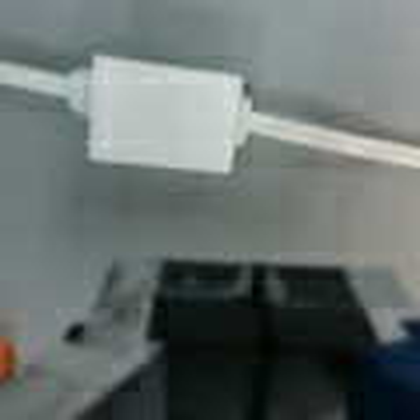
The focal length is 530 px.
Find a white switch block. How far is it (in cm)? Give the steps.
Pixel: (155, 117)
Endpoints: (93, 108), (239, 121)
Apparent size = sqrt((239 - 93)^2 + (121 - 108)^2) = 147 px
Actual size: about 4.3 cm
Distance = focal length * actual size / apparent size = 530 * 4.3 / 147 = 15.5 cm
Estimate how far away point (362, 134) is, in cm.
18.3
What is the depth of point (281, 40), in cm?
17.4
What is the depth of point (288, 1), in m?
0.170
